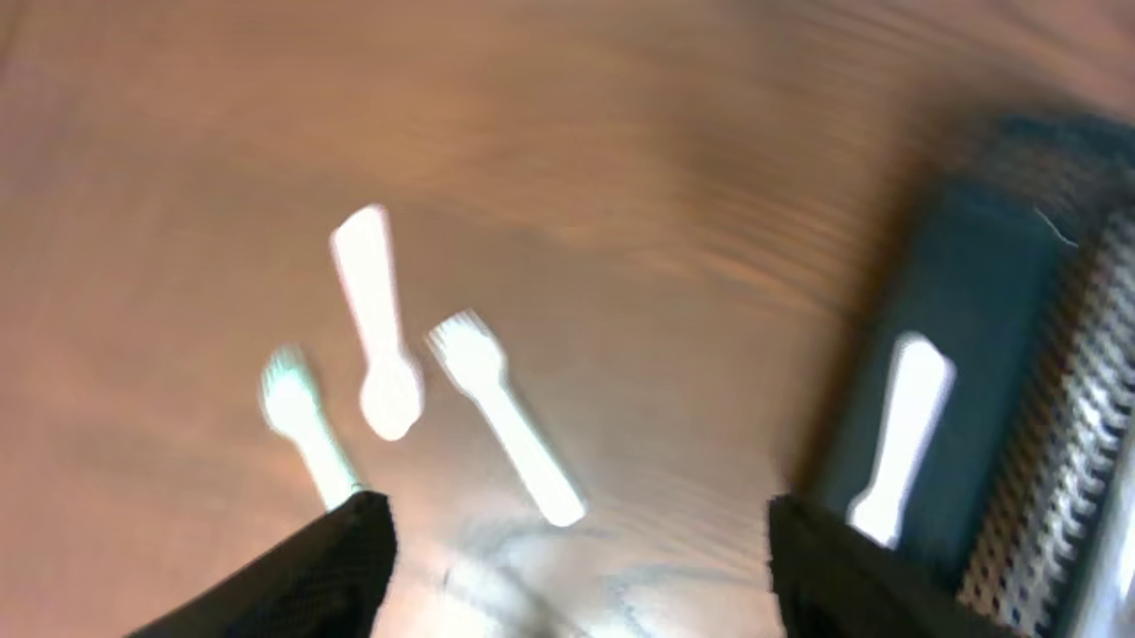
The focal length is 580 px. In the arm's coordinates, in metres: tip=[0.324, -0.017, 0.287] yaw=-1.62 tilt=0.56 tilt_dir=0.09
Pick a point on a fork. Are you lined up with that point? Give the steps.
Fork: at (467, 348)
Spot straight below the gripper: (608, 410)
Gap right in the picture ≈ -0.099 m
Gap up in the picture ≈ 0.042 m
Picture right, in the arm's axes = (cos(yaw), sin(yaw)) = (cos(-1.62), sin(-1.62)) = (-0.049, -0.999)
Picture up, in the arm's axes = (-sin(yaw), cos(yaw)) = (0.999, -0.049)
Move = gap right × picture right + gap up × picture up = -0.099 × (-0.049, -0.999) + 0.042 × (0.999, -0.049) = (0.047, 0.097) m
New position = tip + move = (0.324, -0.017) + (0.047, 0.097) = (0.371, 0.080) m
Distance to move = √(0.047² + 0.097²) = 0.108 m
Lined up (within 0.02 m)? 0.108 ≥ 0.02, so no
